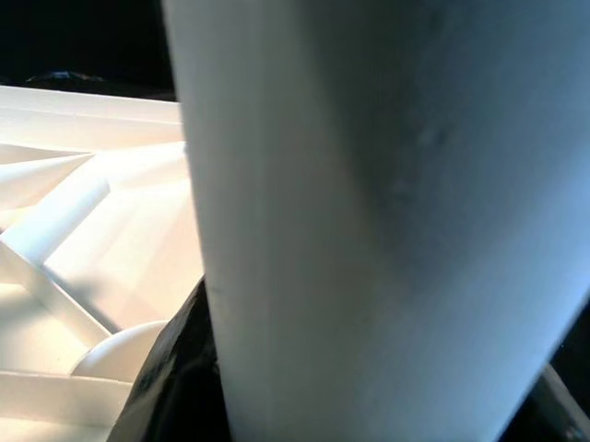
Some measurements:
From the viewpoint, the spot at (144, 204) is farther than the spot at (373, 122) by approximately 7.9 inches.
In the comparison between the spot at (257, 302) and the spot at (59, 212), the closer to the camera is the spot at (257, 302).
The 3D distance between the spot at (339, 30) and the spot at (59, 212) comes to 9.2 inches.
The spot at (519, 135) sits 1.6 inches from the camera.
